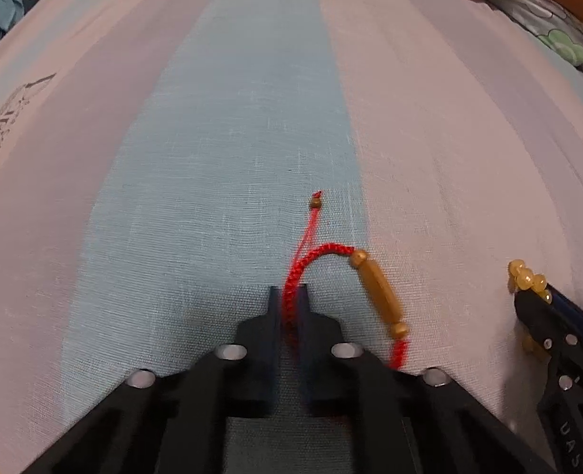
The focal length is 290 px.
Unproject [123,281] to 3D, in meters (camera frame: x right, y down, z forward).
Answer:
(-0.078, 0.021, 0.119)

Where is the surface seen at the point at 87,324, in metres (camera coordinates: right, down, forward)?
(-0.096, 0.042, 0.108)

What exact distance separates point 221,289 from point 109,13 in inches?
20.48

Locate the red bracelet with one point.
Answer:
(339, 251)

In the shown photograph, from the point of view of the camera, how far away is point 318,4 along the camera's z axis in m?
0.269

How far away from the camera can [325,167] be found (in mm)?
149

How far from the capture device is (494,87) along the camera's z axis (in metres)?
0.207

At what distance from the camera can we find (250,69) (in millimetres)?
195

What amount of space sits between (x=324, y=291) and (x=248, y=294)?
0.103 ft

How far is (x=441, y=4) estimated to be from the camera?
0.318 m

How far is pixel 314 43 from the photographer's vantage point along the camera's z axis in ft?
0.714

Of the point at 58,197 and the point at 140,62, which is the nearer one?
the point at 58,197

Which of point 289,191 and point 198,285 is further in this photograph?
point 289,191

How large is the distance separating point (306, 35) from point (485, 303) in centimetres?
25.9

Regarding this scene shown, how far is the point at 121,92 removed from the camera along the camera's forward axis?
0.620ft

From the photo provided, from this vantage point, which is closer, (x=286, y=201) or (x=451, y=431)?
(x=451, y=431)

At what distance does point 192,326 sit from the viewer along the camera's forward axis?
11.1 cm

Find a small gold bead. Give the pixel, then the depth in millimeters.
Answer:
[314,202], 138 millimeters

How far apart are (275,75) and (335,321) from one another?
176 millimetres
